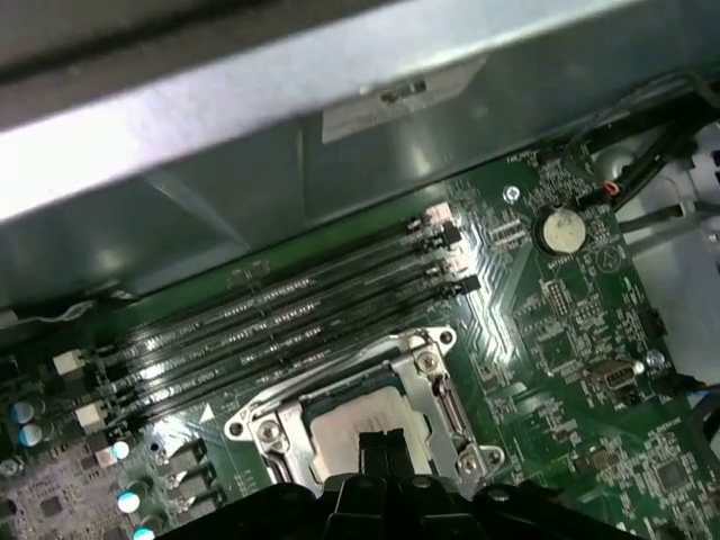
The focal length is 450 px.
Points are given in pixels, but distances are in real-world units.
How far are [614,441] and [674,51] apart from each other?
15.8 centimetres

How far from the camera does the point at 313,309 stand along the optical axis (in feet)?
0.60

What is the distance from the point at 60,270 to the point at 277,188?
0.06 meters

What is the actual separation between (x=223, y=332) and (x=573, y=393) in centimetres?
15.4

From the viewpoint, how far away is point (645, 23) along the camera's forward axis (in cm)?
9.6

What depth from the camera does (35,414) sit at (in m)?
0.16

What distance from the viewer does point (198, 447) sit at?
17.7cm

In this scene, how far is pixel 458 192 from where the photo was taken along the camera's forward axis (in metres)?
0.20

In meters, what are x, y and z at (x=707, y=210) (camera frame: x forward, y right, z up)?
(0.222, 0.176, 0.032)

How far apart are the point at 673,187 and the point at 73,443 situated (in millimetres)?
300

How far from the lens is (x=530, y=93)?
11.3 cm

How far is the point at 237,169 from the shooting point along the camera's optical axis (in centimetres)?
8.2

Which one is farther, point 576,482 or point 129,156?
point 576,482

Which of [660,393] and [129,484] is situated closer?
[129,484]

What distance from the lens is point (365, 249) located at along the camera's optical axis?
18.6cm

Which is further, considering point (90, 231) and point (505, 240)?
point (505, 240)

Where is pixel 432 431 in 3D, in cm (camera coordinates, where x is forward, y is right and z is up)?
(18.2, 3.0, -6.4)

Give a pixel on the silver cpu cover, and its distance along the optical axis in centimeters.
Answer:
(433, 388), 18.4 centimeters
